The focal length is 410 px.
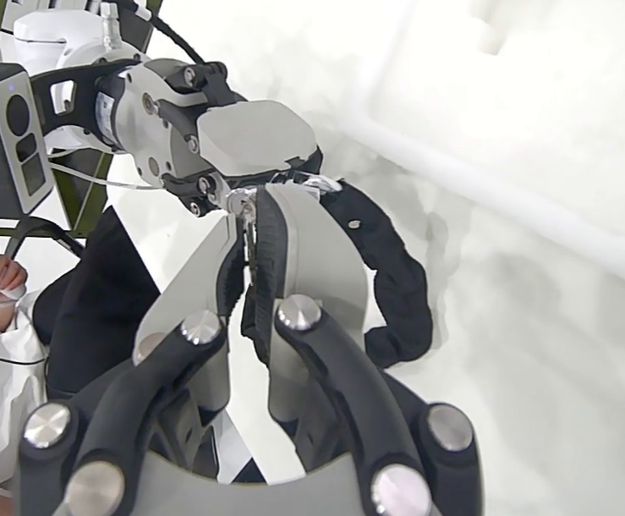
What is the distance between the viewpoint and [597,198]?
0.18m

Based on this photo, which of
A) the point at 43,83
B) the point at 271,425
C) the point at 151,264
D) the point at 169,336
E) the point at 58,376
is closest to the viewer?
the point at 169,336

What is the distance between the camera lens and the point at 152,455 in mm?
65

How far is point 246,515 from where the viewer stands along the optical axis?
5.9 centimetres

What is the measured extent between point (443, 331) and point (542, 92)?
0.489 ft

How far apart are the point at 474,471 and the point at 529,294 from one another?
0.19m

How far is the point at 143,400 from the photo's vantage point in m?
0.07

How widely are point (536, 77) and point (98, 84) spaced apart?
0.24m

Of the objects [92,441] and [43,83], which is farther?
[43,83]

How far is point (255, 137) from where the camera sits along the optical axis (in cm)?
19.0

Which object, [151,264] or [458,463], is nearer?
[458,463]

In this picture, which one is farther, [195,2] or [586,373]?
[195,2]

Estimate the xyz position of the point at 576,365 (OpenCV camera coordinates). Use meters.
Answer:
(0.136, 0.056, 0.225)

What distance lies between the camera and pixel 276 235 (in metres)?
0.11

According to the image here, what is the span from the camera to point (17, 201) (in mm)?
177

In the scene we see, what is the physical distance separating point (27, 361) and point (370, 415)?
33.59 inches

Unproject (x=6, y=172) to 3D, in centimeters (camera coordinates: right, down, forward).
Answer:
(-14.4, -3.8, 16.8)

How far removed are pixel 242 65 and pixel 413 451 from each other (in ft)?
1.29

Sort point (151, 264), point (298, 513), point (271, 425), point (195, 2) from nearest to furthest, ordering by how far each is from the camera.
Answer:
point (298, 513)
point (271, 425)
point (195, 2)
point (151, 264)

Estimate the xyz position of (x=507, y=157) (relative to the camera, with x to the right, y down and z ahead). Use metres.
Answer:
(0.095, -0.049, 0.206)

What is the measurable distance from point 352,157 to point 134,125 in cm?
15.9

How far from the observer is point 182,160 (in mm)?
214

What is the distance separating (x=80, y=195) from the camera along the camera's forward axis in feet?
3.56
